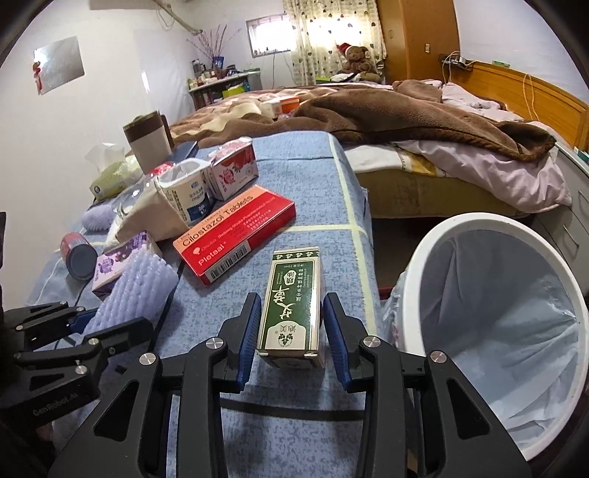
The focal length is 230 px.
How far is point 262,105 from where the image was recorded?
740 mm

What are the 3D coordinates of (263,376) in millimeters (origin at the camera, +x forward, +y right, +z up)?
(120, -15, -79)

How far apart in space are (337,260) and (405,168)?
470mm

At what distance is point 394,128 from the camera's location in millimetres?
524

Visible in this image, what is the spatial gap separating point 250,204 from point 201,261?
75mm

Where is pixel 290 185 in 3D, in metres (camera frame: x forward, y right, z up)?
(0.268, 0.002, 0.071)

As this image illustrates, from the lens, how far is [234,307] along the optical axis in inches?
6.28

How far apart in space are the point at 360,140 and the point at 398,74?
1.762 meters

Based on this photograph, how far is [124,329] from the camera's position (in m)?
0.109

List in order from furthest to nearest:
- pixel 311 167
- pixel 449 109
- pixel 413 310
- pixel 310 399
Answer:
pixel 449 109
pixel 311 167
pixel 413 310
pixel 310 399

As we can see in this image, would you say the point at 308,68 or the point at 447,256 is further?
the point at 308,68

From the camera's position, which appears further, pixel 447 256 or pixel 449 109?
pixel 449 109

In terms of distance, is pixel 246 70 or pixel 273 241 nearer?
pixel 273 241

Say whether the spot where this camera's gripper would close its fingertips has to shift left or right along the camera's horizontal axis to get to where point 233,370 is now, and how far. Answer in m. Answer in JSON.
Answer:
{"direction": "left", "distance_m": 0.020}

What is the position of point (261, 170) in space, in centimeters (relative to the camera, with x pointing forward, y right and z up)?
(30.9, -3.8, 10.5)

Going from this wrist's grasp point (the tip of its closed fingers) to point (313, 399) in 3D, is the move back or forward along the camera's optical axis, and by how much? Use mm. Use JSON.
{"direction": "back", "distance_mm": 24}

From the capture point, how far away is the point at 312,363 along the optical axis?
10.6cm

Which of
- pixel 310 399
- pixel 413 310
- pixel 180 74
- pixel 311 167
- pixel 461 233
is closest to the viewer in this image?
pixel 310 399

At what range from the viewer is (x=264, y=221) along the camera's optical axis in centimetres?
19.7

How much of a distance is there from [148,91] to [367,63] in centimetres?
211.5

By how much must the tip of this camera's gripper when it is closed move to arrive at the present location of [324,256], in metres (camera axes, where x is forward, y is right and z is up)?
(0.050, 0.028, 0.027)

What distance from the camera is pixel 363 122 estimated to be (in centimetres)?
56.7

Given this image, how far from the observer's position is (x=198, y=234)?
19.8cm

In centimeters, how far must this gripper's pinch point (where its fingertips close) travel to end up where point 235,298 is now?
5.5

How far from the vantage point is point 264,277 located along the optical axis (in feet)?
0.573

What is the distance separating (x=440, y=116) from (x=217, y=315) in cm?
67.8

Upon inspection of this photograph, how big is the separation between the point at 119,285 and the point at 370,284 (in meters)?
0.185
